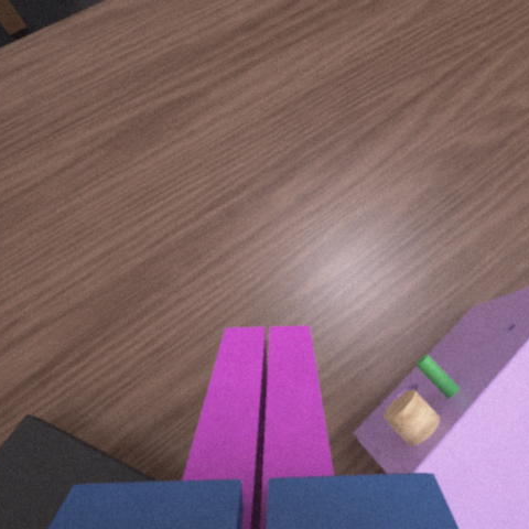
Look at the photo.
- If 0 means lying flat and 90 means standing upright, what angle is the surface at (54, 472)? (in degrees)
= 15
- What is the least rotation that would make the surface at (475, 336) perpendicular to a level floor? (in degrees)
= 0
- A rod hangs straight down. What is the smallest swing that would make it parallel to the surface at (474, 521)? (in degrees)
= 90
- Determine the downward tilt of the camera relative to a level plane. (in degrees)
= 73
